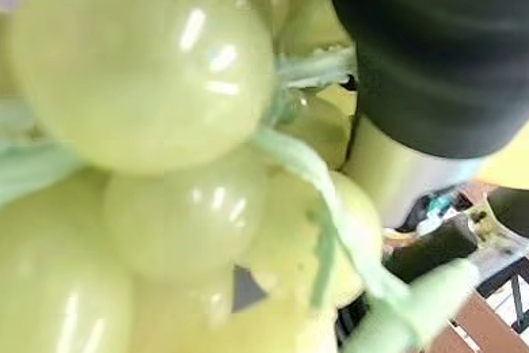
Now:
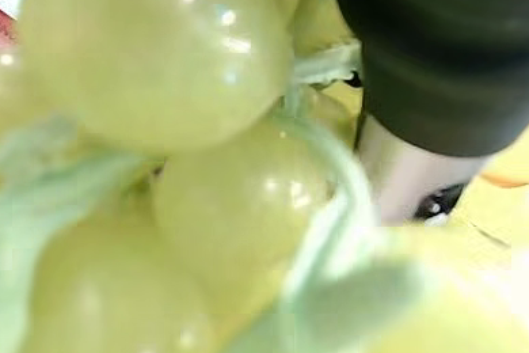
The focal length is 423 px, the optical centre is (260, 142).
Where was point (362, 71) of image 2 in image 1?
on the gripper
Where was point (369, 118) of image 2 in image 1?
on the gripper
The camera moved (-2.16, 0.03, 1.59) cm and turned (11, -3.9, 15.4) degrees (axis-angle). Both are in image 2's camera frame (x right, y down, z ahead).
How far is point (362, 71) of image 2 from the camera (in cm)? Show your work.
Same point in image 1: it moves with the camera, so can't triangulate
Depth ≈ 7.4 cm
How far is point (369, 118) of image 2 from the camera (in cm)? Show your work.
Same point in image 1: it moves with the camera, so can't triangulate
Depth ≈ 7.8 cm
